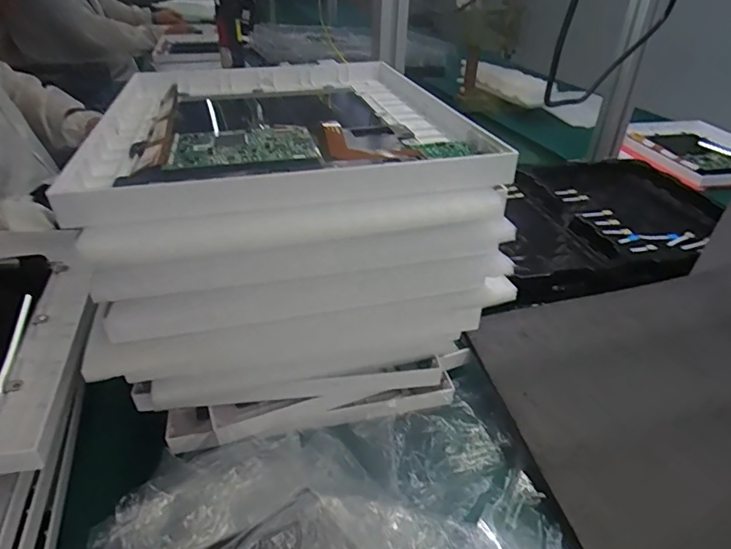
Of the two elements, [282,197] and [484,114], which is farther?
[484,114]

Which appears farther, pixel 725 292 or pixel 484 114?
pixel 484 114

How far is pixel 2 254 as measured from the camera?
456mm

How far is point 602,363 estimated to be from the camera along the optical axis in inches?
17.43

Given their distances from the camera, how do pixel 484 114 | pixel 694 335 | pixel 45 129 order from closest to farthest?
pixel 694 335 < pixel 45 129 < pixel 484 114

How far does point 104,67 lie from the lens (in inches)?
65.68

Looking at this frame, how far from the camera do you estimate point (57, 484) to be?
37.8 cm

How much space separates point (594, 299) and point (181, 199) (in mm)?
412

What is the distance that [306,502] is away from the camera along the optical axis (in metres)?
0.337

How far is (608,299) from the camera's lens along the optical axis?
498mm

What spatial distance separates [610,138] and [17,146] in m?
0.985

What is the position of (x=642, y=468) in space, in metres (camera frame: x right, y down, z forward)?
(0.213, 0.149, 0.383)

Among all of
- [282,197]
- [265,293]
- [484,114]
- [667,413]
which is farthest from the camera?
[484,114]

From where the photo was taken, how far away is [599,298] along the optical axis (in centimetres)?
50.2

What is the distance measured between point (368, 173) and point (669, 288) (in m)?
0.402

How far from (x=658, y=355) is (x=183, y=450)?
42.4cm

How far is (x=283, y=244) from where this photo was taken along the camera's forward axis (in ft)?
0.955

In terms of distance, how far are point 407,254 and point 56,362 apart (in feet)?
0.907

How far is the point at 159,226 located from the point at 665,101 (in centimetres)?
93.0

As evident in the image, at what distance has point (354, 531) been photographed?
1.096ft

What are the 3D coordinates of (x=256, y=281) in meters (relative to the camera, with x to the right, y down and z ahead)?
(-0.068, 0.004, 0.308)

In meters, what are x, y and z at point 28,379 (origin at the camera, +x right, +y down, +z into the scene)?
(-0.243, 0.075, 0.358)

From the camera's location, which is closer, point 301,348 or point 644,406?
point 301,348
